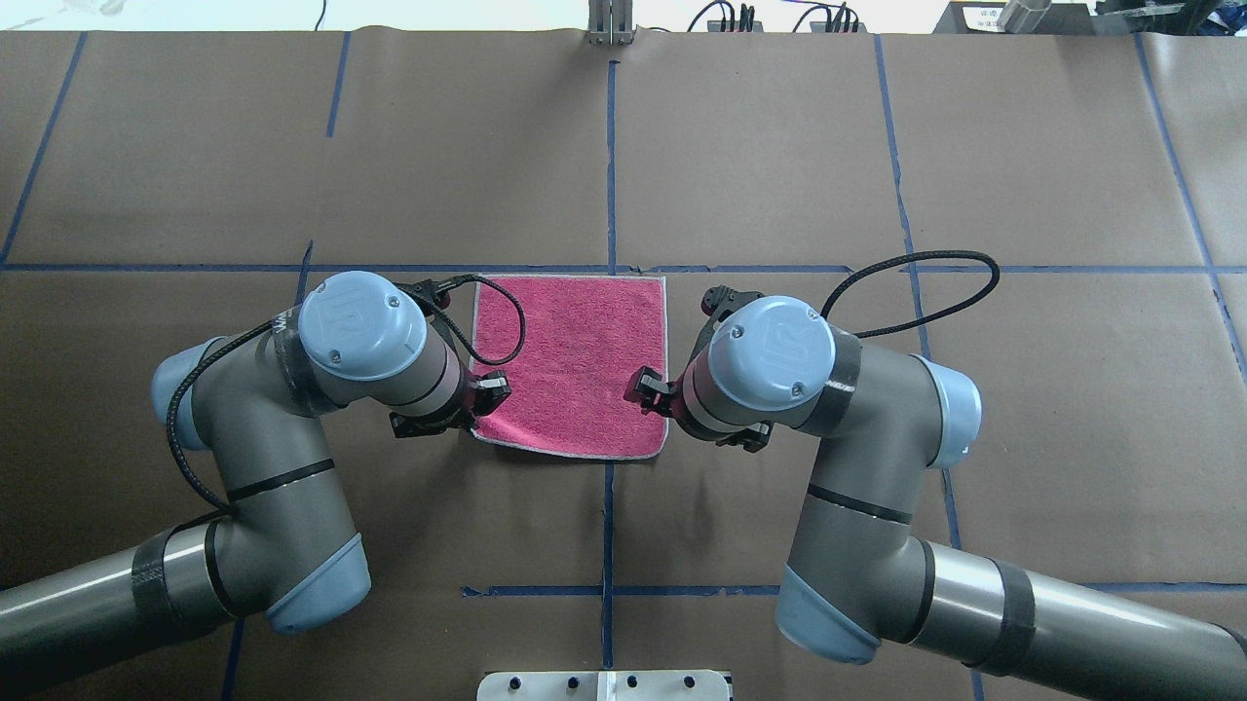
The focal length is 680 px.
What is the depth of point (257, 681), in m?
0.72
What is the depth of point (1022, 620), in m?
0.45
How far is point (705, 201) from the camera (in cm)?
93.6
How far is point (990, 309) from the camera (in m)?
0.89
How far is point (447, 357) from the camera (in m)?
0.57
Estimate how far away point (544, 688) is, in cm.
70.6
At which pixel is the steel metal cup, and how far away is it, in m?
(1018, 16), 1.078 m
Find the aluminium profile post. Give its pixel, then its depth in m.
(609, 22), 0.992 m
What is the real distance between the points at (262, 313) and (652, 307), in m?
0.50
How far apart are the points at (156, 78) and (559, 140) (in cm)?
59.8
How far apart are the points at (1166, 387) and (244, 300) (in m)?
1.17
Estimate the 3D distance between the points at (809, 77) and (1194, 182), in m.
0.55
